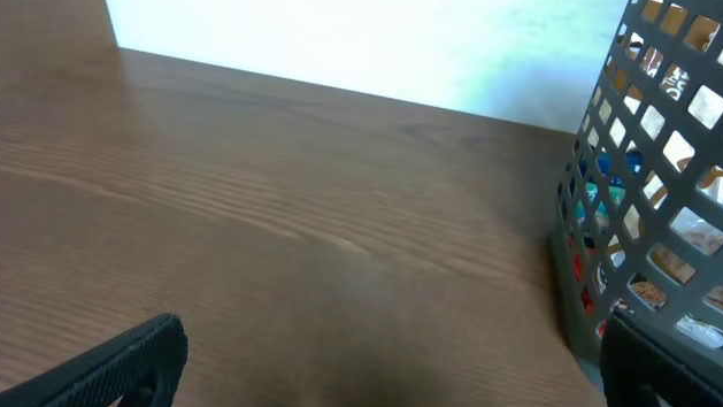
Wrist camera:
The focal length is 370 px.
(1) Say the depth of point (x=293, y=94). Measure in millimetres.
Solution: Roughly 579 millimetres
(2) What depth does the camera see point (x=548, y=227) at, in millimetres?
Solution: Roughly 390 millimetres
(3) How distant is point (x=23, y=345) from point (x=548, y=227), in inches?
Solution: Roughly 17.5 inches
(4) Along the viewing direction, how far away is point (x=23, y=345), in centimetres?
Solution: Roughly 23.6 centimetres
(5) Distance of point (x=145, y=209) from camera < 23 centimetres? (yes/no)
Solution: No
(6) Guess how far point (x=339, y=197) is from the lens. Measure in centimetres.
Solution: Roughly 39.2 centimetres
